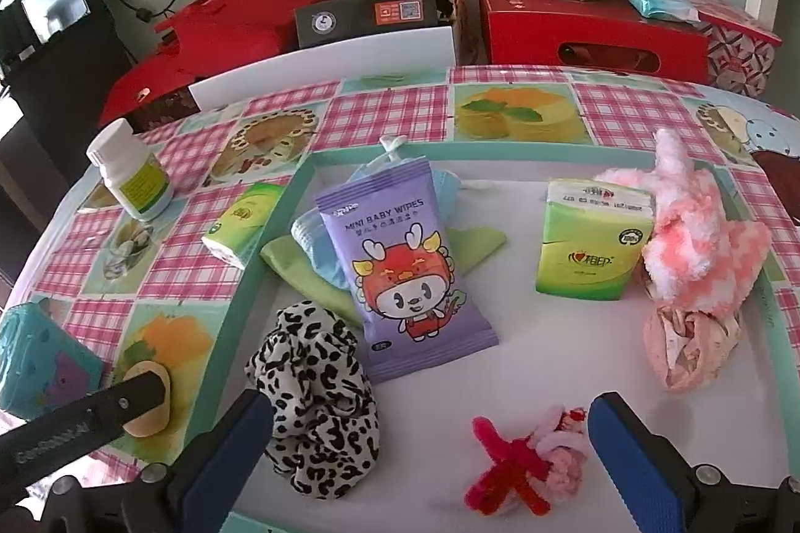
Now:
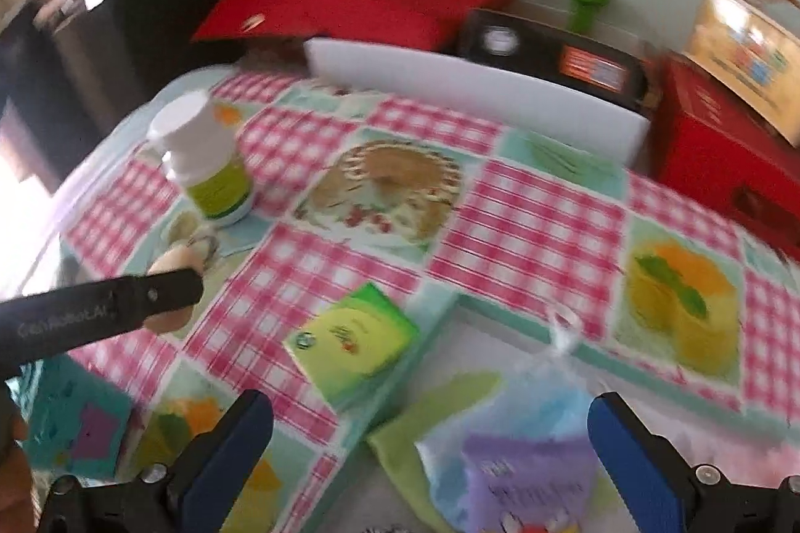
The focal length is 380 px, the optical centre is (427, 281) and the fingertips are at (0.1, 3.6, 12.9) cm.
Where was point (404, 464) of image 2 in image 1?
[293, 261]
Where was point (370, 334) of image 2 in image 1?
[258, 203]
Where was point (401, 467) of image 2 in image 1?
[291, 264]
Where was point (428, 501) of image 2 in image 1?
[314, 276]
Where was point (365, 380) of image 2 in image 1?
[258, 229]
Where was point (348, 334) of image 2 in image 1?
[243, 210]
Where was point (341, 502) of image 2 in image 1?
[255, 317]
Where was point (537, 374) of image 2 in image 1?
[372, 164]
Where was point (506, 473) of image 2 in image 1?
[353, 209]
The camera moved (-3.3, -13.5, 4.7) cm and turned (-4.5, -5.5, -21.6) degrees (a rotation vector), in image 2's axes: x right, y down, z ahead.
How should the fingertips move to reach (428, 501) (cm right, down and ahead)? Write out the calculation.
Same point in image 1: (314, 276)
Lens distortion: too large to triangulate
Depth: about 15.4 cm
Right of the camera: about 0.0 cm
Down from the camera: about 10.1 cm
From the fingertips = (right, down, depth) - fingertips = (0.0, 10.1, 15.4) - (0.1, 3.6, 12.9) = (-0.1, 6.5, 2.5) cm
Would closing now pinch that exact spot? no
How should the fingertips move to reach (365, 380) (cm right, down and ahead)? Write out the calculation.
Same point in image 1: (258, 229)
Lens distortion: small
With the camera's turn undone = (258, 229) rotated by (4.5, 5.5, 21.6) degrees = (332, 150)
Shift in y = 150 - 380 = -230 px
Pixels from centre = 150 - 281 = -131 px
Depth = (focal length * move down - pixels from centre * move ahead) / shift = (380 * (-13.5) - (-131) * 4.7) / (-230) = (-5130 - (-615.7)) / (-230) = -4514.3 / (-230) = 19.6 cm
Right of the camera: about -3.3 cm
Down from the camera: about 5.3 cm
From the fingertips = (right, down, depth) - fingertips = (-3.3, 5.3, 19.6) - (0.1, 3.6, 12.9) = (-3.4, 1.7, 6.7) cm
Would closing now pinch that exact spot? no
